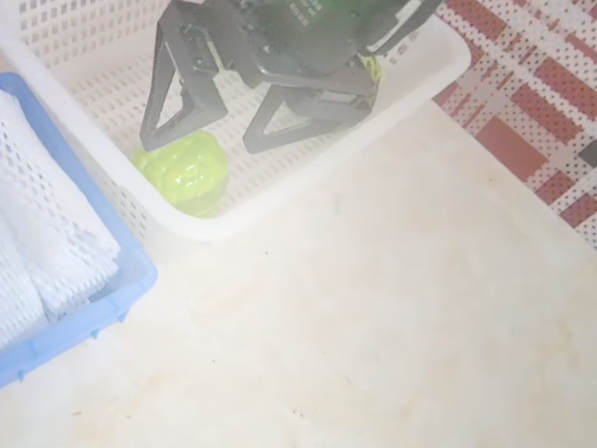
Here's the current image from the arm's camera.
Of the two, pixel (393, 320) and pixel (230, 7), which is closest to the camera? pixel (230, 7)
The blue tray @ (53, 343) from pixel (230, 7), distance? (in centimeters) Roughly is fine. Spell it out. twenty centimetres
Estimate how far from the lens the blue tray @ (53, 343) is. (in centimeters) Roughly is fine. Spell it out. thirty-two centimetres
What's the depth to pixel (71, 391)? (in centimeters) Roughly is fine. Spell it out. thirty-six centimetres
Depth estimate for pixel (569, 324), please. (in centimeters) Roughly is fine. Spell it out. fifty-nine centimetres
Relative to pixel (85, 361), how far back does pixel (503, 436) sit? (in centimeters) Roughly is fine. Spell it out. twelve centimetres
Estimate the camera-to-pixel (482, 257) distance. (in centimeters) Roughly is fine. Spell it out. sixty centimetres
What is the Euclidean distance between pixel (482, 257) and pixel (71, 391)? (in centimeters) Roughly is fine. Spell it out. thirty-eight centimetres
